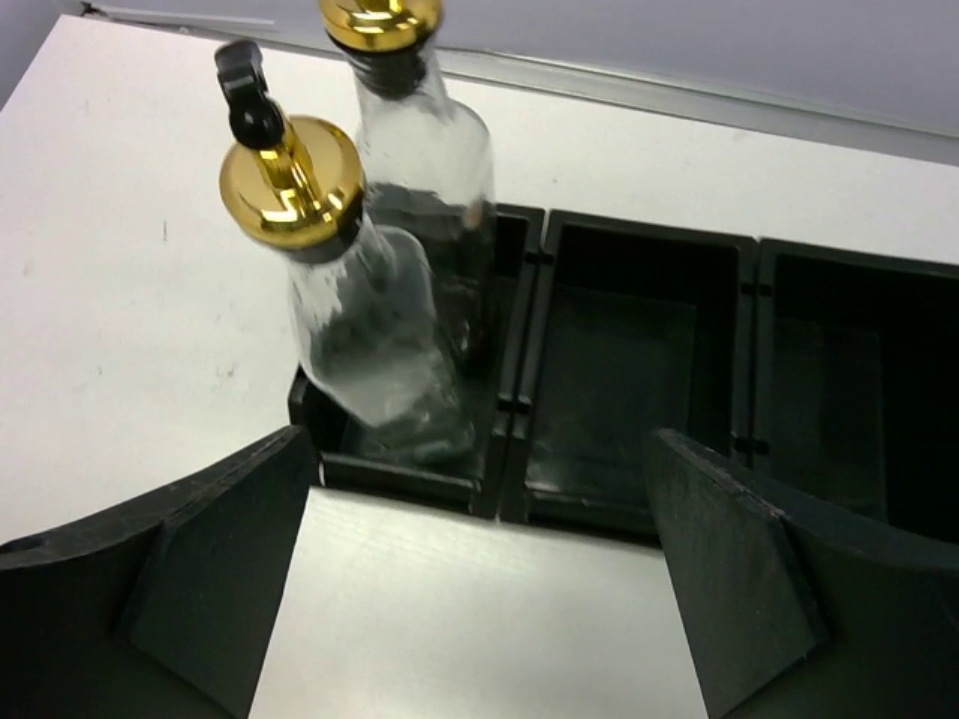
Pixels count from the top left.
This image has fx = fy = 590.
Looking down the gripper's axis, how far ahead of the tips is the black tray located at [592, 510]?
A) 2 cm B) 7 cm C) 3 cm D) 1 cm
B)
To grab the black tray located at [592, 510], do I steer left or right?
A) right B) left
A)
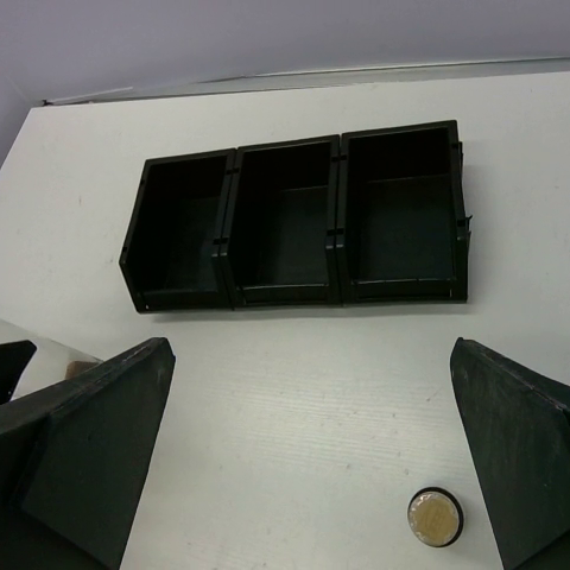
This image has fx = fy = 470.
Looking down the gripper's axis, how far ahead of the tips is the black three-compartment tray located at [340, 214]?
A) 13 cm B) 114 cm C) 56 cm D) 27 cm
D)
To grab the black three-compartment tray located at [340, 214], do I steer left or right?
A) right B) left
A)
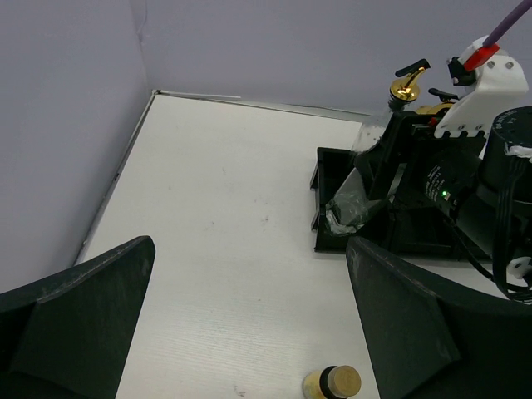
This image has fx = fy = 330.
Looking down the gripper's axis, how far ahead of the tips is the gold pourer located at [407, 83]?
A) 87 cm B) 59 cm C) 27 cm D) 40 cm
C)
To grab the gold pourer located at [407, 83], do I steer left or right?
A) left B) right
B)
